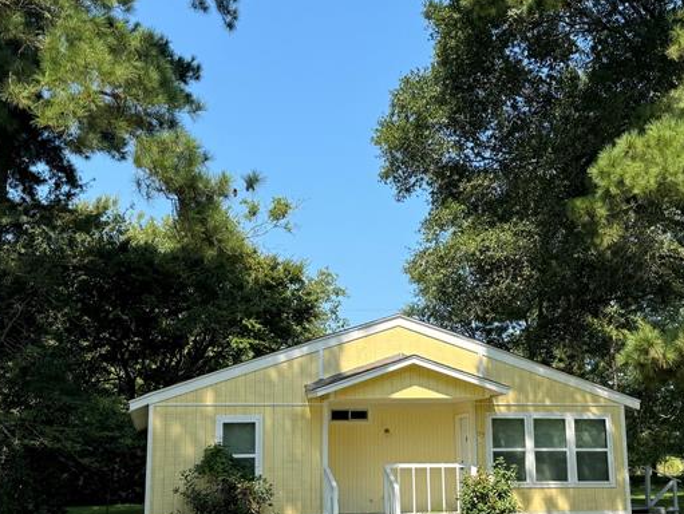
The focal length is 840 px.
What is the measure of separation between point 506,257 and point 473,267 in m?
1.14

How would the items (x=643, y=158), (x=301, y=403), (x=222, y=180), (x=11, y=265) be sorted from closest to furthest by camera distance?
(x=643, y=158)
(x=222, y=180)
(x=301, y=403)
(x=11, y=265)

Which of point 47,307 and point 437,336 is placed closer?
point 437,336

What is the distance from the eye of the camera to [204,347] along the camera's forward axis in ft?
76.2

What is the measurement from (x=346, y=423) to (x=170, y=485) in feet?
11.2

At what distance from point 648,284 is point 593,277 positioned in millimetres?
1437

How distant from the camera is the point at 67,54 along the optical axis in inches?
411

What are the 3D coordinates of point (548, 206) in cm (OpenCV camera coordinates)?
(412, -99, 1656)

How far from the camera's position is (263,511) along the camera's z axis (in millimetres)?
13716

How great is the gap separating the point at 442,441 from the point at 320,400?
9.45 feet

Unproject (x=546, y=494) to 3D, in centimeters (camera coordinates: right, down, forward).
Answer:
(380, 440, 1514)

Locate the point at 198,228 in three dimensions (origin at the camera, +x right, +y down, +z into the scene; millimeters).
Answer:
(-2065, -405, 12347)

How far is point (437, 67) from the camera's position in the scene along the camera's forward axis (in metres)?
17.8

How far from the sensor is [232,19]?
49.0ft

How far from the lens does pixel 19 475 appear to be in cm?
1842

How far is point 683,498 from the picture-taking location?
1051 inches

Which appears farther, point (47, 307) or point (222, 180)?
point (47, 307)

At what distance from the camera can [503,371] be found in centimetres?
1550

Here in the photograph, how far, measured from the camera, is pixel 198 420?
14.3m

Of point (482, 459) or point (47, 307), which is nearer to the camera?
point (482, 459)

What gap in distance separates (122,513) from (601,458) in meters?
16.6

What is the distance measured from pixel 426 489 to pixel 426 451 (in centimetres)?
92

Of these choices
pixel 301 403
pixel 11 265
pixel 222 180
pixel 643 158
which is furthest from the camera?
pixel 11 265
